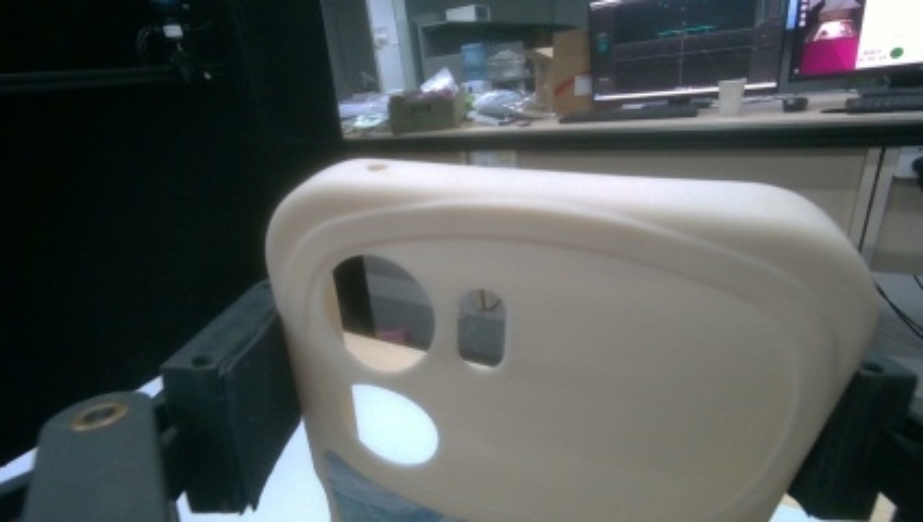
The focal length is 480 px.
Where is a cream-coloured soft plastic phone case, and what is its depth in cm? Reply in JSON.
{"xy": [680, 288], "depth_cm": 6.0}
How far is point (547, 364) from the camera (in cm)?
6.9
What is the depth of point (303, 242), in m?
0.073
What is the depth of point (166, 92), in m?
1.236
